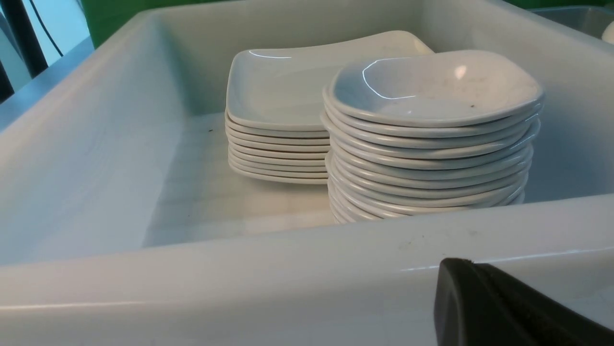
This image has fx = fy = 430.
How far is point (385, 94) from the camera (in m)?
0.311
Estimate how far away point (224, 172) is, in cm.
47.0
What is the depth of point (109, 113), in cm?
37.2
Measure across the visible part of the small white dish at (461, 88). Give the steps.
Real size ≈ 12.3 cm
Edges: (330, 101), (535, 80)
Apparent size = √((535 − 330)² + (101 − 80)²) = 206 px
